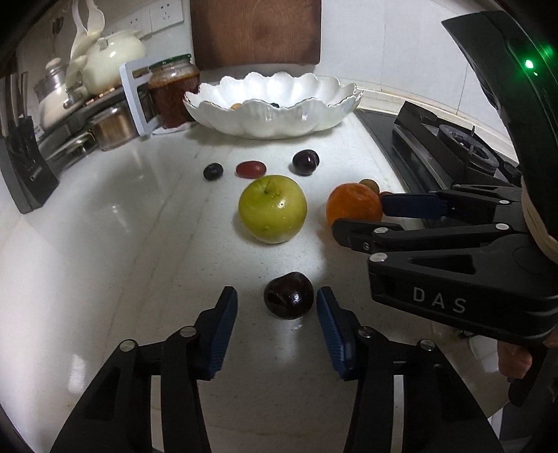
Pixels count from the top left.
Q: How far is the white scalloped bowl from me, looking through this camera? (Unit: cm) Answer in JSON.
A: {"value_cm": 19.9}
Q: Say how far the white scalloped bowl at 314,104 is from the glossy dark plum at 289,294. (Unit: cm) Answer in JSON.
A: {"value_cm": 19.7}
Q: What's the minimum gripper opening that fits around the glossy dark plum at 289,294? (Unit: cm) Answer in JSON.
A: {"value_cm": 2.8}
